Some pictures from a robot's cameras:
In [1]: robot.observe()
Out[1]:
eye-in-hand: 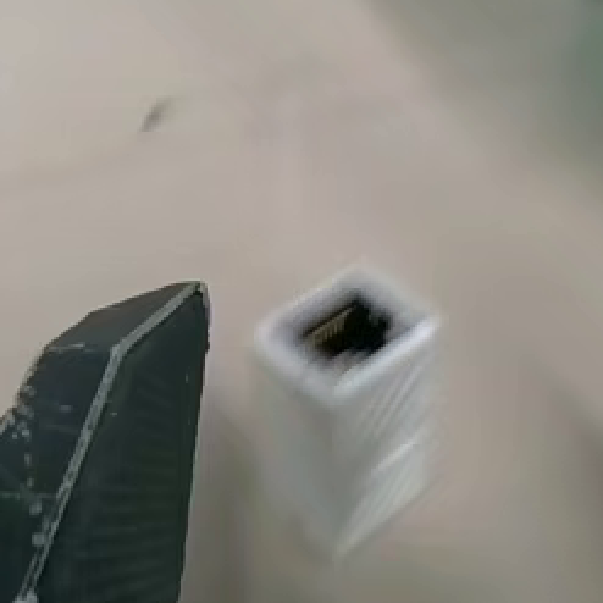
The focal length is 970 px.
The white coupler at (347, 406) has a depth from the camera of 11.1 centimeters.
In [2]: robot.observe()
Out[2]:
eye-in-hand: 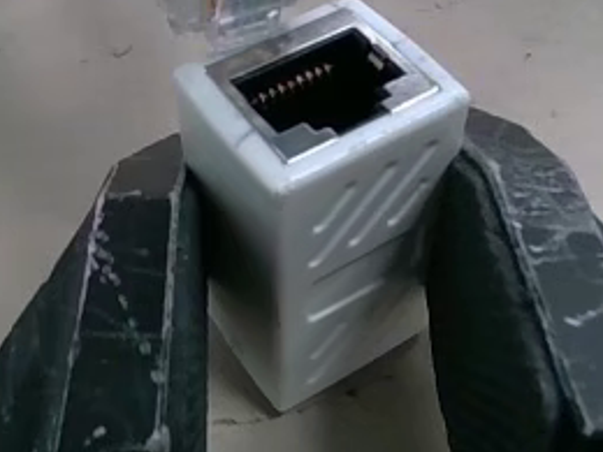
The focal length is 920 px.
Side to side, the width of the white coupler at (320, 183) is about 2.4 centimeters.
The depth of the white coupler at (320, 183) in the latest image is 7.1 centimeters.
